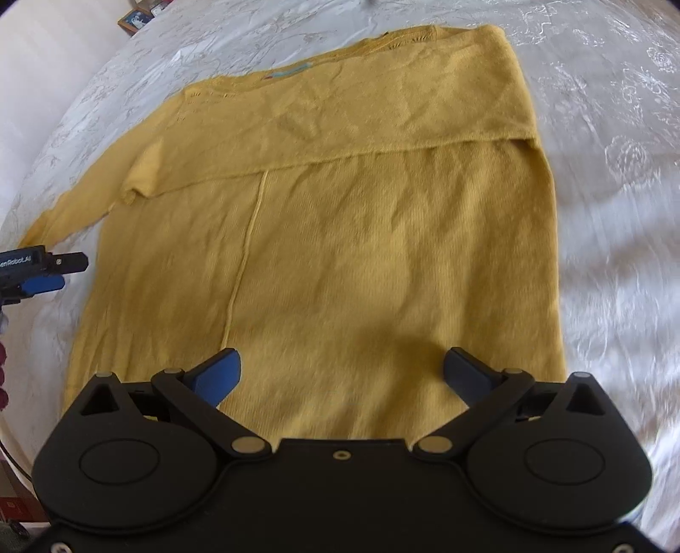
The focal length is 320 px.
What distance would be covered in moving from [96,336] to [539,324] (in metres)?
0.336

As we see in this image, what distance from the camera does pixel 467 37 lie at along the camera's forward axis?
8.50 inches

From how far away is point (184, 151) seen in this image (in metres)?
0.268

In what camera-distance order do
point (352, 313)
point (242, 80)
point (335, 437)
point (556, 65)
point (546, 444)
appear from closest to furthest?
point (546, 444) < point (335, 437) < point (352, 313) < point (556, 65) < point (242, 80)

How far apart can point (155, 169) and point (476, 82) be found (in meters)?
0.315

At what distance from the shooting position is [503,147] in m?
0.177

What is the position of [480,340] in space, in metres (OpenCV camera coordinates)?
(0.066, 0.028, 0.143)

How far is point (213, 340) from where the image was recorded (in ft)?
0.601

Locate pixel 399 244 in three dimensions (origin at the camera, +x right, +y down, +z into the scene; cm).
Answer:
(3.0, -2.1, 17.3)

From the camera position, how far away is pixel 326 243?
0.186m

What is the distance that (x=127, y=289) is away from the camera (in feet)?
0.740

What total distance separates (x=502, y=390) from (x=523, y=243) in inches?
4.19

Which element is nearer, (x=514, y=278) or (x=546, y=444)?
(x=546, y=444)

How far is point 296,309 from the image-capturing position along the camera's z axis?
17.5 cm

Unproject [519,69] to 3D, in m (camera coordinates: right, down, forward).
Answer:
(0.147, -0.178, 0.193)

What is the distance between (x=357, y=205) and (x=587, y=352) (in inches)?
6.16

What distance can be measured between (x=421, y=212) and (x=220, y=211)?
0.481 feet

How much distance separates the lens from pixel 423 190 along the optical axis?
0.597ft

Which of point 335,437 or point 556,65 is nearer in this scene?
point 335,437

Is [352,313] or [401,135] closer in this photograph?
[352,313]

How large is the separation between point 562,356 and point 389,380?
0.289 ft

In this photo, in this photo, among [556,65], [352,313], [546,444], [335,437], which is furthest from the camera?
[556,65]

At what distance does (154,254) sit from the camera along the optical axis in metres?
0.229
